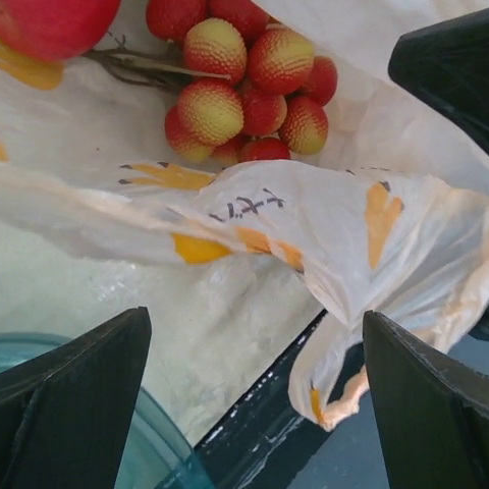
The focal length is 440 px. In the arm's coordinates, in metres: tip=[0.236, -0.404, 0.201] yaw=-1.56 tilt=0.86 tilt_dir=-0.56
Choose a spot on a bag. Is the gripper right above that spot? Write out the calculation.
Bag: at (398, 219)
Spot straight below the gripper: (118, 246)
Offset right in the picture ≈ 0.093 m
Offset up in the picture ≈ 0.029 m
Picture right, in the arm's axes = (cos(yaw), sin(yaw)) = (cos(-1.56), sin(-1.56)) = (0.011, -1.000)
Picture up, in the arm's axes = (-sin(yaw), cos(yaw)) = (1.000, 0.011)
Move = offset right × picture right + offset up × picture up = 0.093 × (0.011, -1.000) + 0.029 × (1.000, 0.011) = (0.030, -0.093) m
Target = tip + move = (0.236, -0.404) + (0.030, -0.093) = (0.266, -0.497) m
Length of the move = √(0.030² + (-0.093)²) = 0.098 m
Lined up (within 0.02 m)? 0.098 ≥ 0.02, so no
